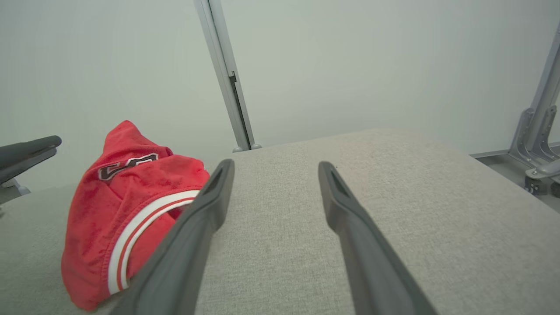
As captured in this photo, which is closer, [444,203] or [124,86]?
[444,203]

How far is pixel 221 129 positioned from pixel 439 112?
29.63 inches

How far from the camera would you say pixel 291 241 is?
24.0cm

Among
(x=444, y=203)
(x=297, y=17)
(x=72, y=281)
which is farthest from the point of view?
(x=297, y=17)

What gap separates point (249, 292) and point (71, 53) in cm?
85.8

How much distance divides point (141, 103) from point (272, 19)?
1.632 ft

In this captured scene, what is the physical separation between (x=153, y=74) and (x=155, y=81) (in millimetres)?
20

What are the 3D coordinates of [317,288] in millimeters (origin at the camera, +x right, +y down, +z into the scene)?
(35, 122, 194)

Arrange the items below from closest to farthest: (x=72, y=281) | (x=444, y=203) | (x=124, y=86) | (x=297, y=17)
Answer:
(x=72, y=281), (x=444, y=203), (x=297, y=17), (x=124, y=86)

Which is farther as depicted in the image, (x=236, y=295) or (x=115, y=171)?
(x=115, y=171)

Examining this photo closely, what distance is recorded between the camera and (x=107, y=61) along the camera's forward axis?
634 mm

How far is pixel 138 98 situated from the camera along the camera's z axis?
69.0cm

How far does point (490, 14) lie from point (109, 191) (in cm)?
97.4

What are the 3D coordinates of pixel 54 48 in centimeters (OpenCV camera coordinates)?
(-68.5, -32.5, 61.0)

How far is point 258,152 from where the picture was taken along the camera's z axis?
456mm

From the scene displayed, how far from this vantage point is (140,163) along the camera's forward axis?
235 millimetres

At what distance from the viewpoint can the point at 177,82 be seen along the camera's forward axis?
0.669 meters

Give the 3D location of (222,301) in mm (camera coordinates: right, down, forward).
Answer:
(-53, 137, 196)

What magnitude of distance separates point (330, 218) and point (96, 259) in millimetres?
230

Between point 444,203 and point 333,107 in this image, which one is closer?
point 444,203

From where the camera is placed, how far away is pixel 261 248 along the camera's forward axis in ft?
0.777

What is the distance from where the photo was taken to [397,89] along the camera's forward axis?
26.97 inches

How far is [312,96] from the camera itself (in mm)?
695
